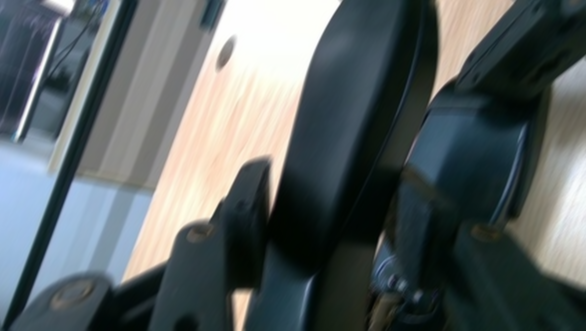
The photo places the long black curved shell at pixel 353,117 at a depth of 7.1cm.
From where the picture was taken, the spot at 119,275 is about 138.5cm away.
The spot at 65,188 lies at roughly 95.6cm from the camera.
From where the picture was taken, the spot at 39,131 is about 166.7cm away.
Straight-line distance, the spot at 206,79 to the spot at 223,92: 8.4cm.
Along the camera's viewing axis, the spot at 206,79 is 46.7cm out.
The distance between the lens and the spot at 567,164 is 11.7cm.
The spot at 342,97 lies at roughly 7.4cm from the camera.
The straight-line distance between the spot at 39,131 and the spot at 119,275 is 97.4cm.
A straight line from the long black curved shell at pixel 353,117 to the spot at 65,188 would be 116.2cm long.
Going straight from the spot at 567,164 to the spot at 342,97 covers 10.6cm.
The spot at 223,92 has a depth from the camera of 40.3cm.
